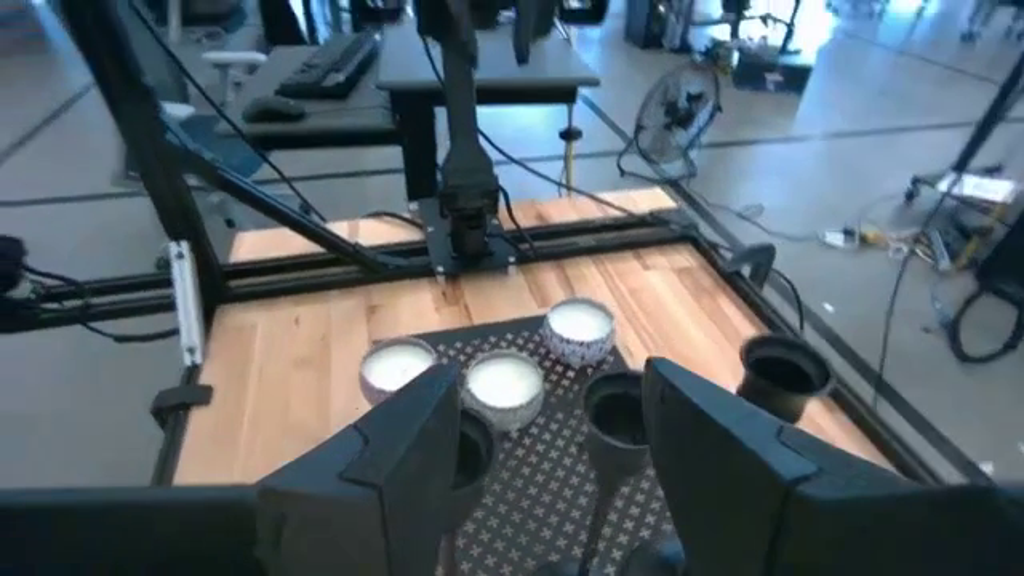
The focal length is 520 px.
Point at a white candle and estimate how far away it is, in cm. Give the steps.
Position in the image: (581, 320)
Endpoints: (547, 314), (612, 327)
Size in the image = √((612 − 547)² + (327 − 314)²) = 66 px
True size ≈ 5.7 cm
Distance from the camera = focal length × true size ÷ size in the image = 520 × 5.7 ÷ 66 = 44.9 cm
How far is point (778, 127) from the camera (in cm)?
352.3
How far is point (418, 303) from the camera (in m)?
0.725
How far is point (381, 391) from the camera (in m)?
0.387
